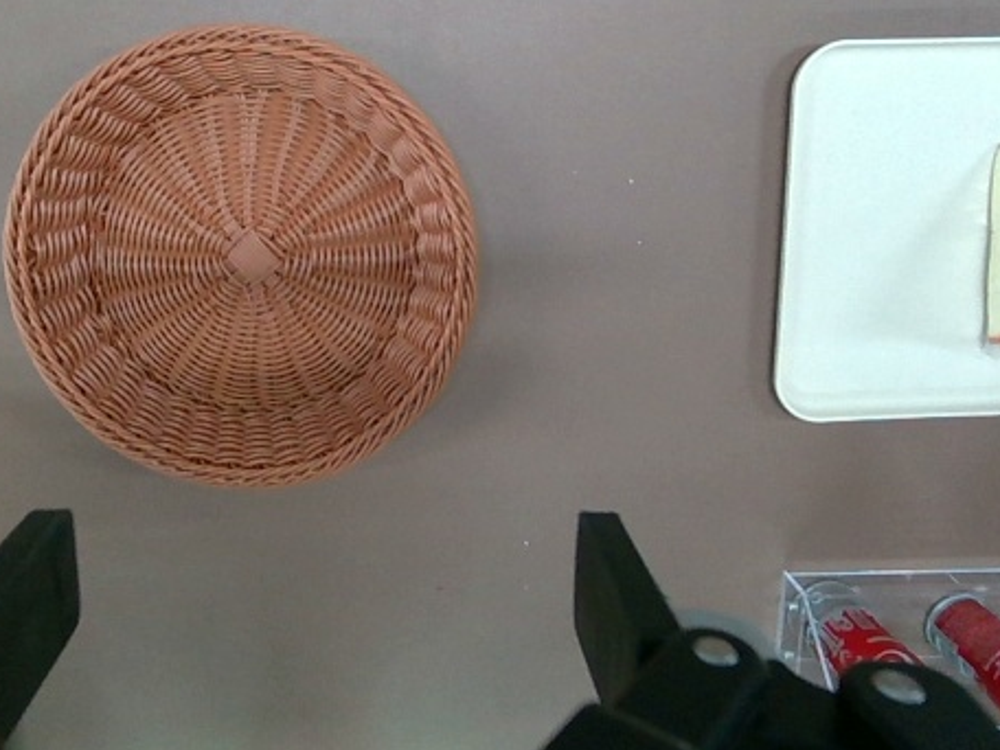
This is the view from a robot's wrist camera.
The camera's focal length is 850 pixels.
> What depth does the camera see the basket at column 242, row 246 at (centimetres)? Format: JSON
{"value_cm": 56.9}
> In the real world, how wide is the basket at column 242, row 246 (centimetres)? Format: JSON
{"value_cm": 29.0}
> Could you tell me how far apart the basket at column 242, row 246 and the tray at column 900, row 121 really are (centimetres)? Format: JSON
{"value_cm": 45.3}
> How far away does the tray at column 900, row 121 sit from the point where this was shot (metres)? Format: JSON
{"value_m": 0.573}
